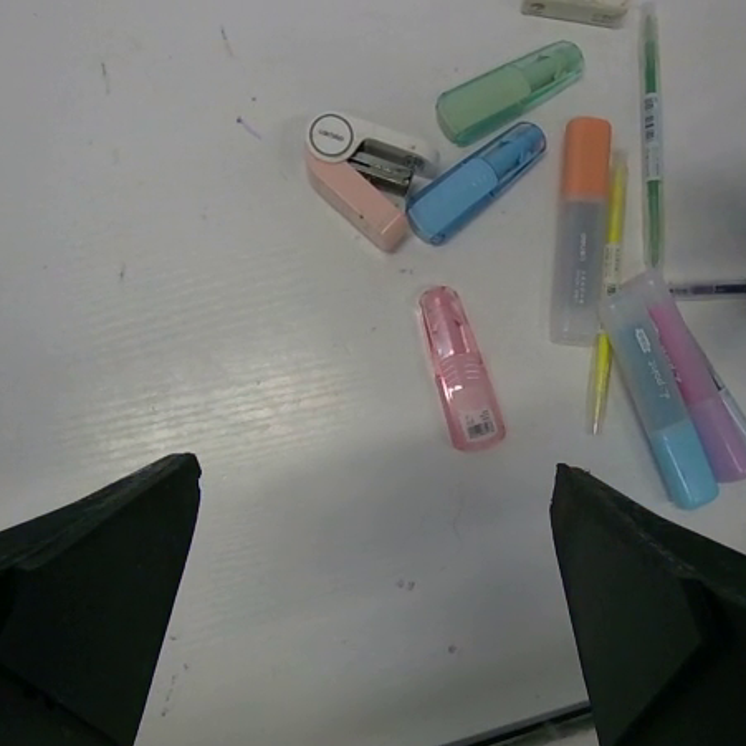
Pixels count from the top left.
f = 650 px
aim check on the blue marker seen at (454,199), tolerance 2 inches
no

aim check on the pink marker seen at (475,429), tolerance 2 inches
no

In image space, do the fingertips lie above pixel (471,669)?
yes

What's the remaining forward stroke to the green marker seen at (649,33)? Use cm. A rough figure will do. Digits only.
30

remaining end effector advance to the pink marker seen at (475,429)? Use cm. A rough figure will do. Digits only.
11

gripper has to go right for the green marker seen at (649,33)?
yes

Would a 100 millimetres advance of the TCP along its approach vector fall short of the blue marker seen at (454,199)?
yes

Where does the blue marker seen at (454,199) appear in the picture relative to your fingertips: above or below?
above

